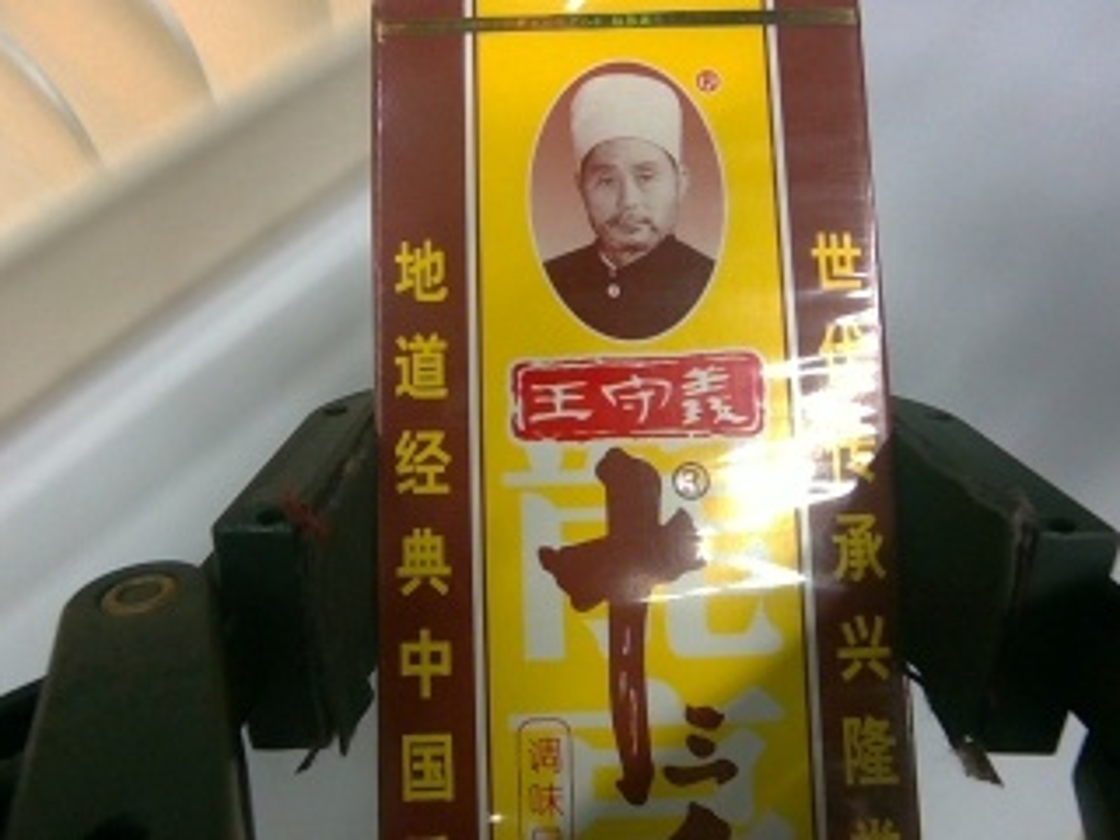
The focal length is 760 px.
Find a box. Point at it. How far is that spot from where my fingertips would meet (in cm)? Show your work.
Where the fingertips would meet: pixel (621, 471), depth ≈ 11.4 cm
Box: pixel (642, 677), depth ≈ 7.4 cm
Forward = object depth − fingertip depth = 7.4 − 11.4 = -4.0 cm
Right of the fingertips ≈ -0.1 cm
Down from the fingertips ≈ 1.7 cm
Total distance = √(forward² + right² + down²) = √((-4.0)² + (-0.1)² + 1.7²) = 4.3 cm
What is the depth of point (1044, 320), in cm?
19.7
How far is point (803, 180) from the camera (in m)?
0.081
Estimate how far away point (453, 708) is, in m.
0.074
